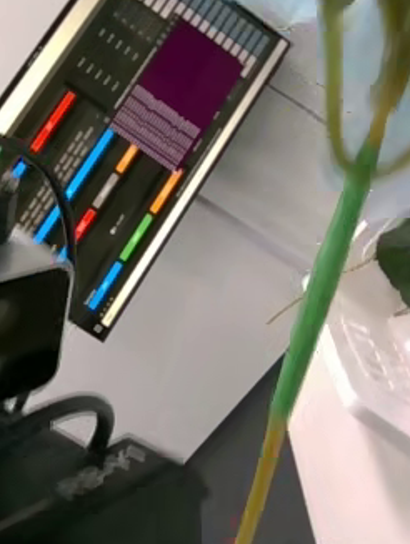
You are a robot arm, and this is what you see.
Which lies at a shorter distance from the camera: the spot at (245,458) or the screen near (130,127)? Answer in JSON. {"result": "screen near (130,127)"}
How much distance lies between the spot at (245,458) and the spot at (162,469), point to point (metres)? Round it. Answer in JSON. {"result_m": 2.44}
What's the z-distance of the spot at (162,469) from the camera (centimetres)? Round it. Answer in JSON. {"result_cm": 19}
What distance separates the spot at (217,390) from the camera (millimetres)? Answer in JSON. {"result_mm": 2723}
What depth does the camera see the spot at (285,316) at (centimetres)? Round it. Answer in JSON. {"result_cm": 259}
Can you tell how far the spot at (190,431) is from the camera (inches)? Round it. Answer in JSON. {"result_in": 110}
